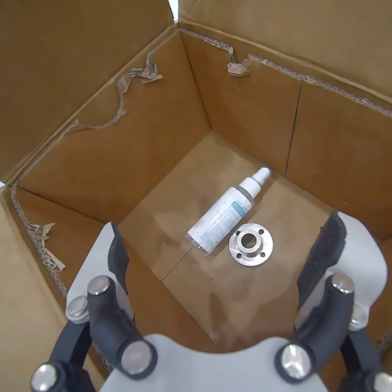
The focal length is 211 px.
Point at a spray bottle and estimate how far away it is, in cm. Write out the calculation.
Pixel: (225, 213)
Edges: (195, 246), (268, 168)
Size in the image = √((268 − 195)² + (246 − 168)²) = 107 px
Real size ≈ 13.9 cm
Depth = focal length × real size ÷ size in the image = 211 × 13.9 ÷ 107 = 27.4 cm
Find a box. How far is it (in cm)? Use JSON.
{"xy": [386, 137], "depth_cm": 13.9}
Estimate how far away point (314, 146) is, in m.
0.199
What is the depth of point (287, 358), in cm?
5.5
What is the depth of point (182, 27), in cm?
20.2
